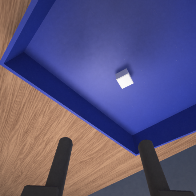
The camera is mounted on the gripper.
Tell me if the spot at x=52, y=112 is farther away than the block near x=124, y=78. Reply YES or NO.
YES
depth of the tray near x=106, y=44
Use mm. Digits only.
173
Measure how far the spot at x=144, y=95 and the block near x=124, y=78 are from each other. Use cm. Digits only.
6.6
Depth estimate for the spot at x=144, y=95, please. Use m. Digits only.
0.224
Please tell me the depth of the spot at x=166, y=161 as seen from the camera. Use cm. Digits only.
188.0
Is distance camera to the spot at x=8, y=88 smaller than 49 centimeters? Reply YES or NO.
YES
